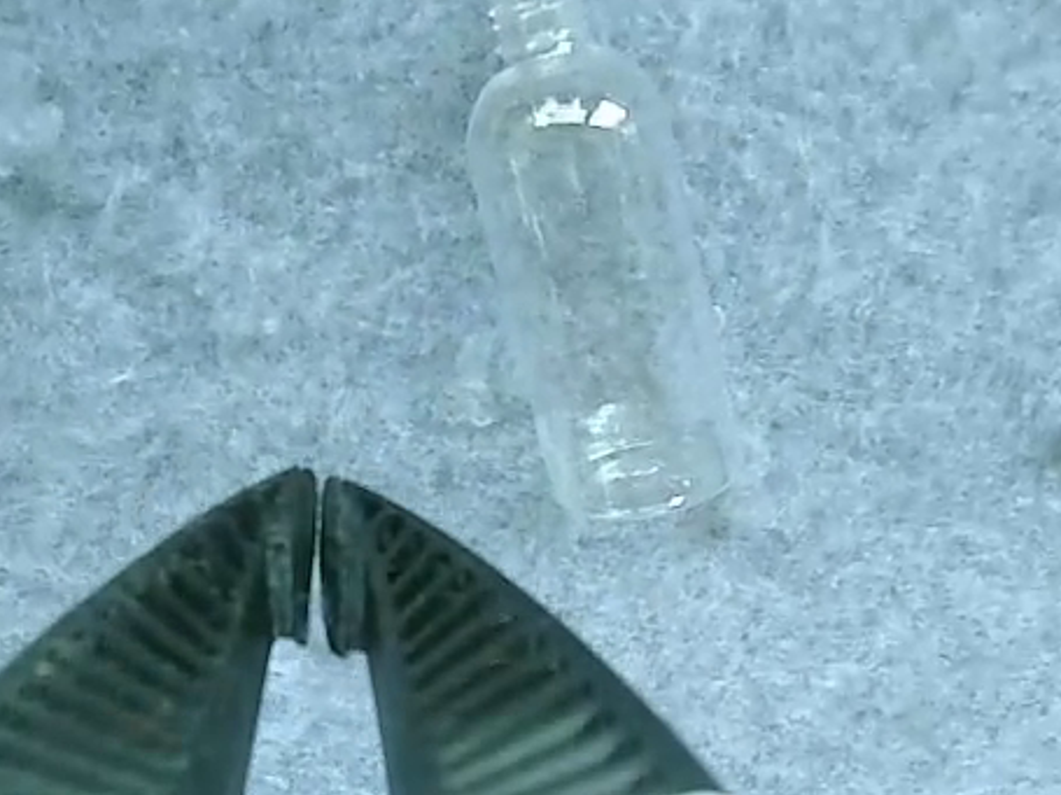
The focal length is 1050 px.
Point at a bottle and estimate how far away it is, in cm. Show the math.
Location: (572, 155)
Edge pixels: (495, 269), (689, 226)
Apparent size = sqrt((689 - 495)^2 + (269 - 226)^2) = 199 px
Actual size ≈ 4.5 cm
Distance = focal length * actual size / apparent size = 1050 * 4.5 / 199 = 23.7 cm
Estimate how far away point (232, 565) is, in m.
0.11
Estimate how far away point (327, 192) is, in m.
0.24
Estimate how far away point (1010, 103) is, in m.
0.24
